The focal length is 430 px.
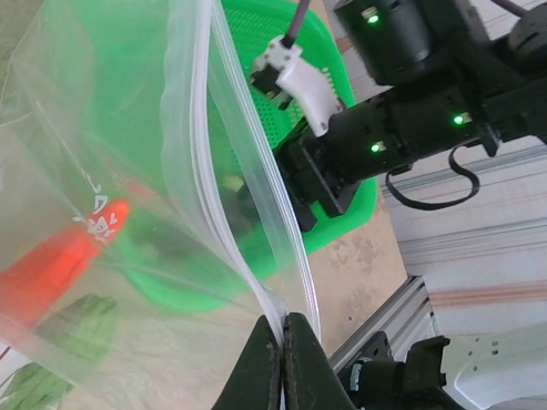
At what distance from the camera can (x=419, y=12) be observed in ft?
0.79

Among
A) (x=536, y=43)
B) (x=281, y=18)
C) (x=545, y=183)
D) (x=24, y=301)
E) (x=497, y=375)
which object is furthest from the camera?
(x=545, y=183)

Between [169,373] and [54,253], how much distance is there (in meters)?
0.14

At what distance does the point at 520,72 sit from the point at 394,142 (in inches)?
3.41

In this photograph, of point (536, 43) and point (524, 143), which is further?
point (524, 143)

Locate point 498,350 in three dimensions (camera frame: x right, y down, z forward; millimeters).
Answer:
(232, 150, 448)

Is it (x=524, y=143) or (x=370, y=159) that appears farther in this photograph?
(x=524, y=143)

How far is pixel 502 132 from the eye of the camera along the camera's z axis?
0.27 meters

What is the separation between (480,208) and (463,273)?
126mm

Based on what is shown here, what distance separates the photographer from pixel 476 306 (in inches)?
31.11

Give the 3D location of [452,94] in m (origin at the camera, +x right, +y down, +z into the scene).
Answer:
(0.112, -0.069, 0.266)

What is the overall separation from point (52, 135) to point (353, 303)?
473mm

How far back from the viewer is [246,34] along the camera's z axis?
481 millimetres

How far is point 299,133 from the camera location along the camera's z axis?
1.051 feet

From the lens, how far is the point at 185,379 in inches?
14.64

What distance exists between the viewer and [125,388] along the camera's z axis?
1.102ft

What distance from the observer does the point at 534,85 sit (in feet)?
0.79

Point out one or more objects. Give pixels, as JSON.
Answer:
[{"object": "red toy chili", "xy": [46, 265]}, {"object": "pale double-track zipper", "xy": [201, 121]}]
